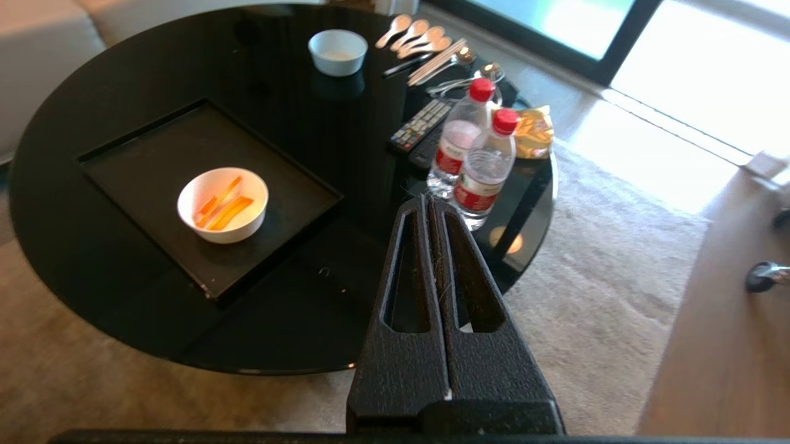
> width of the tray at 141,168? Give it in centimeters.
24.9 cm.
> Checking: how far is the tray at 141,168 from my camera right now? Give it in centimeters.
63.0 cm.
